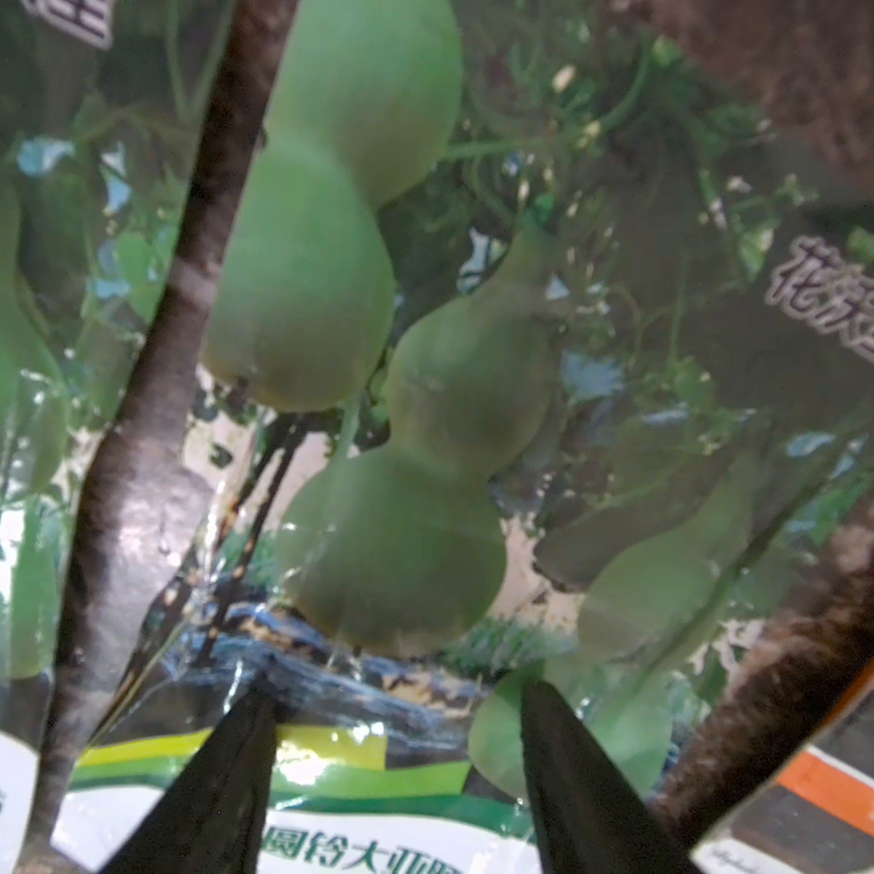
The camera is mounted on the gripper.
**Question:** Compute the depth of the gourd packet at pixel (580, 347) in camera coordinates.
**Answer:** It's about 7.7 cm away.

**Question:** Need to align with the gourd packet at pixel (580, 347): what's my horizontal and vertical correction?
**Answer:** Approximately 2.8 cm right and 6.5 cm up.

